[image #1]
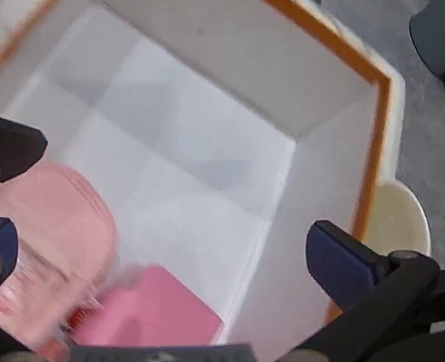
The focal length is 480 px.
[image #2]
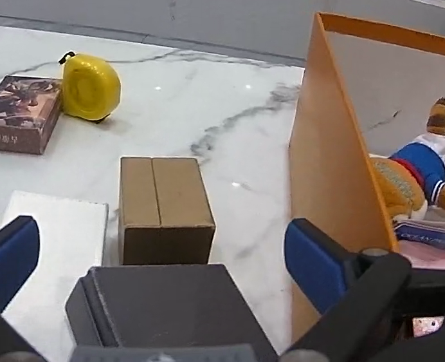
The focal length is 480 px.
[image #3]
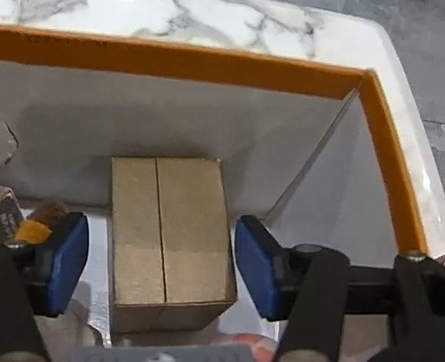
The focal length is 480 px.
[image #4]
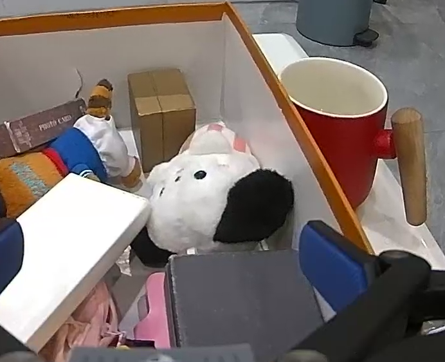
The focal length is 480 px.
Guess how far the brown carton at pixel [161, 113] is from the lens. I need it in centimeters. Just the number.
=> 34.7
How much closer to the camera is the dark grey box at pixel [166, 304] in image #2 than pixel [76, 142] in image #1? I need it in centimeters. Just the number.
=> 13.8
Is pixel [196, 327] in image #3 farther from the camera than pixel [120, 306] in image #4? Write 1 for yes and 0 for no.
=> 0
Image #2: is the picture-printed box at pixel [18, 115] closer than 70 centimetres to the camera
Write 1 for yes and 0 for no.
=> 1
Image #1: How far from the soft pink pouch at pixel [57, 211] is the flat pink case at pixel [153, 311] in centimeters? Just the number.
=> 8.8
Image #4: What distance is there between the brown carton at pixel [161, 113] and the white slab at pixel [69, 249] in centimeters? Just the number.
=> 15.7
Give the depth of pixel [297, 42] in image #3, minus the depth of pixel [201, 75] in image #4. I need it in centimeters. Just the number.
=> -6.5
